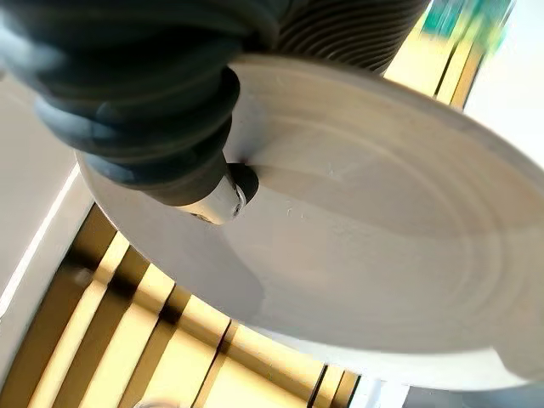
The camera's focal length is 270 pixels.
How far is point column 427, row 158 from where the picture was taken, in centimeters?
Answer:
7.0 cm
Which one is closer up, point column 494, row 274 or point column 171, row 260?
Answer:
point column 494, row 274
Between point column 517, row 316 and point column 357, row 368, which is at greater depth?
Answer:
point column 357, row 368
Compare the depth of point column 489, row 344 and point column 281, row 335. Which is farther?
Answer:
point column 281, row 335
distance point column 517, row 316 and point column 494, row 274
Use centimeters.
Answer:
1.9 cm
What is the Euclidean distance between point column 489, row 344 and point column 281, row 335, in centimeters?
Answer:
13.1 cm
